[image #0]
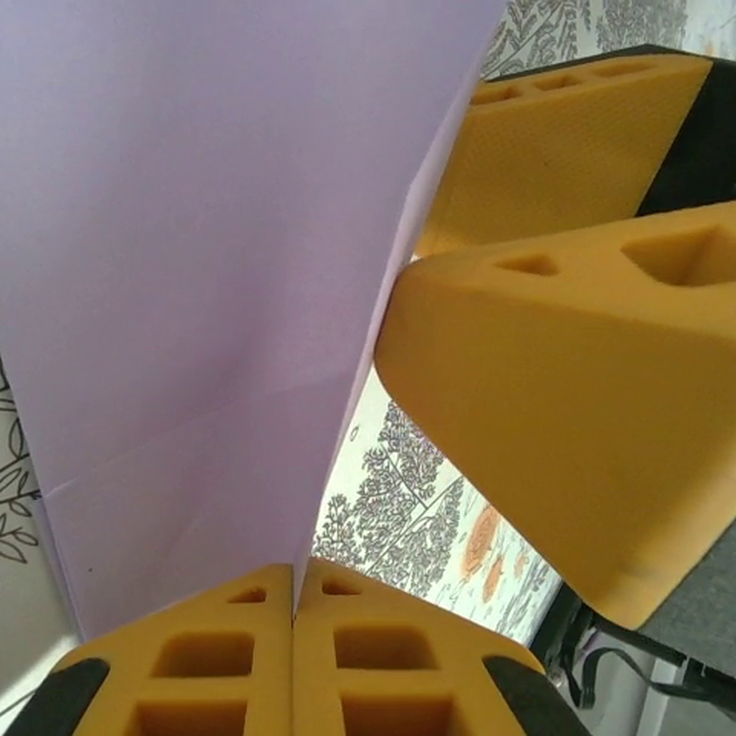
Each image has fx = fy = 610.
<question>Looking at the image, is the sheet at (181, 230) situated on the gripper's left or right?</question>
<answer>left</answer>
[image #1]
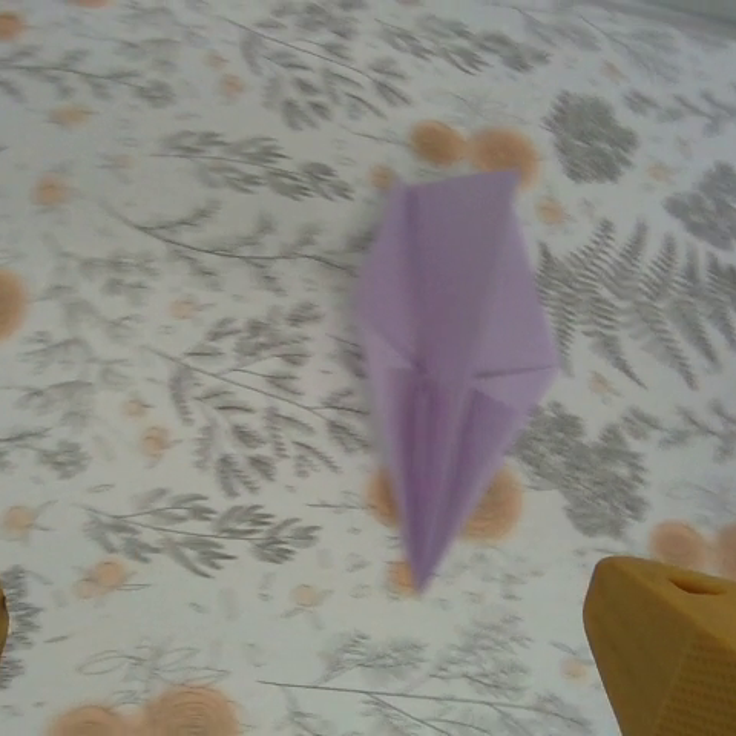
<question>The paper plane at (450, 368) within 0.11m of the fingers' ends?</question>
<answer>no</answer>
